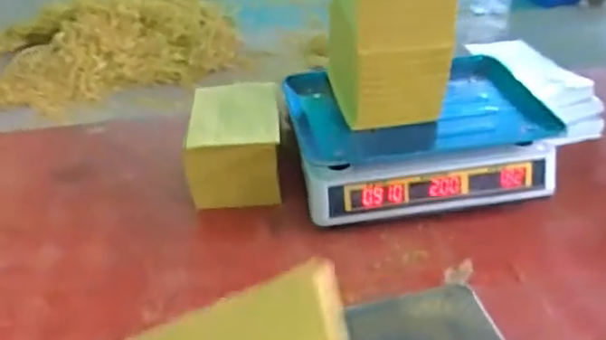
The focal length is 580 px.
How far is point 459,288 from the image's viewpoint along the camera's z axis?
52.3cm

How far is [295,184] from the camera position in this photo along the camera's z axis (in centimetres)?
78.2

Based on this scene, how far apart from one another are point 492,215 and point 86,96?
243.8cm

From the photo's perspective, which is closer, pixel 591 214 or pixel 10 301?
pixel 10 301

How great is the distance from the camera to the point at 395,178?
71.1cm

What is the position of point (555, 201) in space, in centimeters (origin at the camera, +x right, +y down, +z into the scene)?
(33.5, 4.1, 77.2)

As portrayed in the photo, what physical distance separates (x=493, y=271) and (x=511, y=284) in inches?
1.00

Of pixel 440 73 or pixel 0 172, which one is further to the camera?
pixel 0 172

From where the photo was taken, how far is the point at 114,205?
0.81 metres

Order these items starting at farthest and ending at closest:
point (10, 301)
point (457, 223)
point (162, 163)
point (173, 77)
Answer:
1. point (173, 77)
2. point (162, 163)
3. point (457, 223)
4. point (10, 301)

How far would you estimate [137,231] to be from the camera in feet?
2.53

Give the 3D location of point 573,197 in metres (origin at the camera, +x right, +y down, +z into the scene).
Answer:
(0.360, 0.037, 0.774)

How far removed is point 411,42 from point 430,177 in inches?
6.55

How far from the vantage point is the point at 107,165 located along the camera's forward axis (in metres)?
0.89

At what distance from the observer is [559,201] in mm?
770

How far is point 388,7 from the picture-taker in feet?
2.21

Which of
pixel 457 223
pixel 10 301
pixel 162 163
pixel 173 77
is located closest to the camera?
pixel 10 301

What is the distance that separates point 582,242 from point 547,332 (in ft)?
0.51

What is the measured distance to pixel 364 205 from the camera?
71.6cm

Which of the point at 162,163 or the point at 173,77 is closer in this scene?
the point at 162,163

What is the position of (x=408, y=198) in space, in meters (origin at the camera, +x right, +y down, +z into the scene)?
(0.130, 0.035, 0.722)

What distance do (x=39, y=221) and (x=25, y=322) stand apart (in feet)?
0.60

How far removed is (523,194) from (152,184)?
507mm
